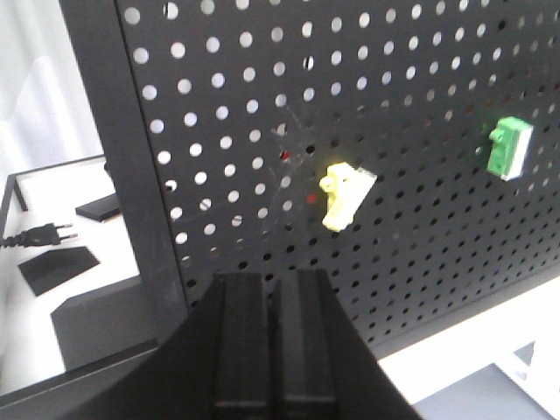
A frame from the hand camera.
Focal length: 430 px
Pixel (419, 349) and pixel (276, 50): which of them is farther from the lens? pixel (419, 349)
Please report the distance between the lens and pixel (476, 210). around 32.0 cm
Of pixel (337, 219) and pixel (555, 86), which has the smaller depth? pixel (337, 219)
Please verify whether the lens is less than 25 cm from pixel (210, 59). yes
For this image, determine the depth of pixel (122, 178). around 20.5 cm
